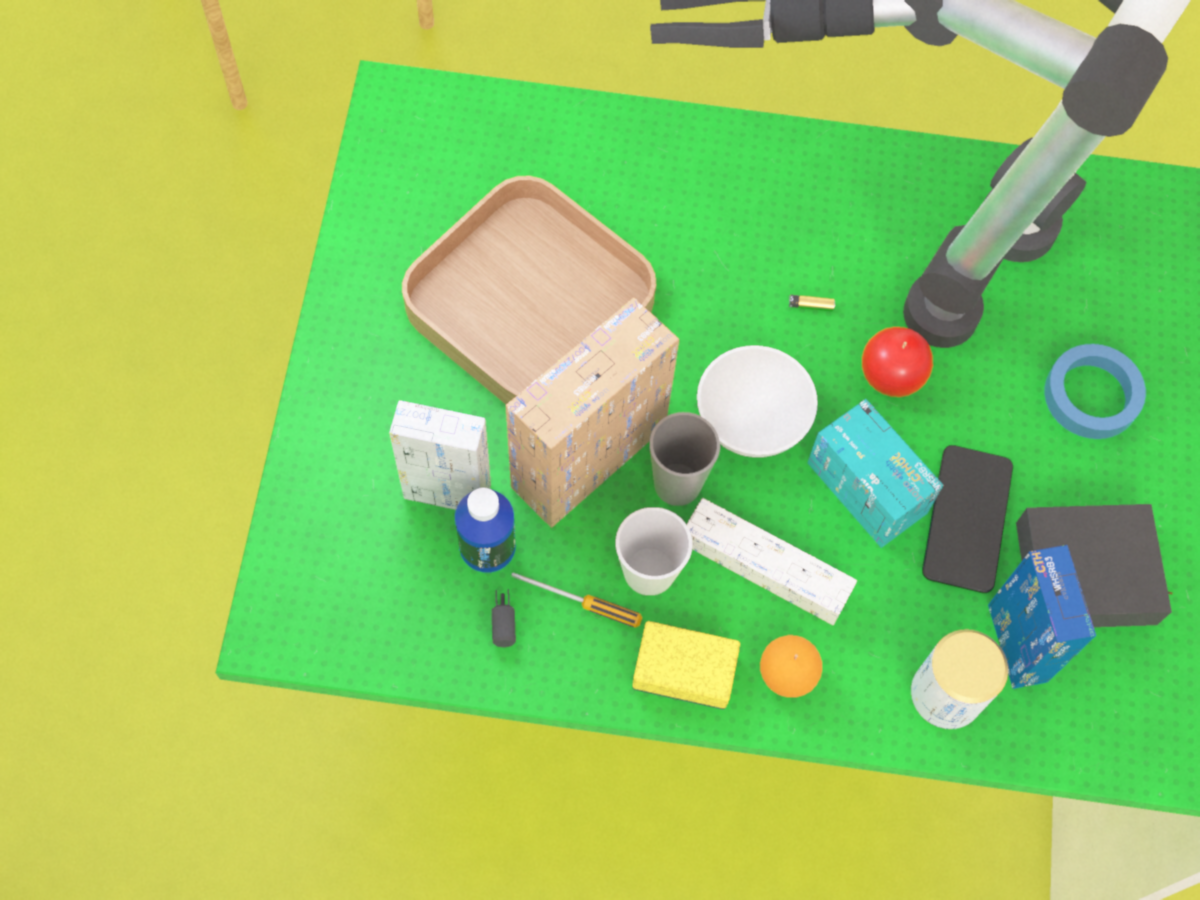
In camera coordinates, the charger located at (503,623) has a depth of one hundred sixty-nine centimetres.
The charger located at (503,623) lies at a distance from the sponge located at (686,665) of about nineteen centimetres.
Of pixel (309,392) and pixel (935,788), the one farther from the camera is pixel (935,788).
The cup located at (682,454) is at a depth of one hundred seventy-seven centimetres.
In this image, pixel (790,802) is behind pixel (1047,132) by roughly one hundred two centimetres.
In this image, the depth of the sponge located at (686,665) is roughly one hundred sixty-six centimetres.
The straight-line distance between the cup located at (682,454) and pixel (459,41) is one hundred fifty-four centimetres.
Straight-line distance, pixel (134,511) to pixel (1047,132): one hundred seventy centimetres.
